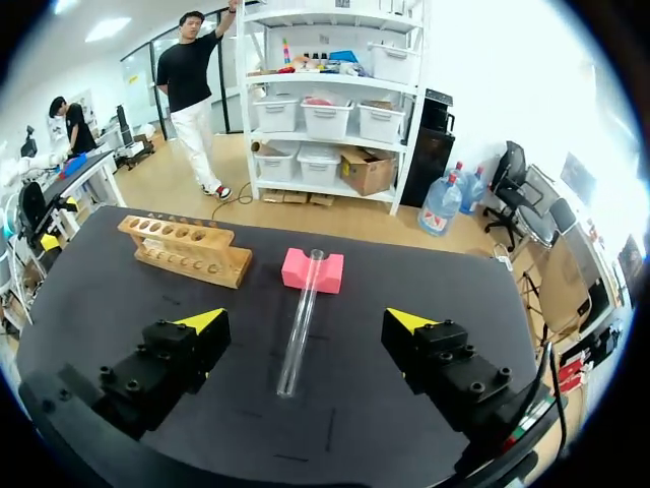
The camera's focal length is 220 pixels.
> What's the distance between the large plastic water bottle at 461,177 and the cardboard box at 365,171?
In the real scene, the large plastic water bottle at 461,177 and the cardboard box at 365,171 are separated by 91.3 cm, point to point.
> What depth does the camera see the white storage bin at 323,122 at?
Seen from the camera, the white storage bin at 323,122 lies at a depth of 114.9 cm.
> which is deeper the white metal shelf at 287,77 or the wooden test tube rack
Between the white metal shelf at 287,77 and the wooden test tube rack, the more distant from the lens is the white metal shelf.
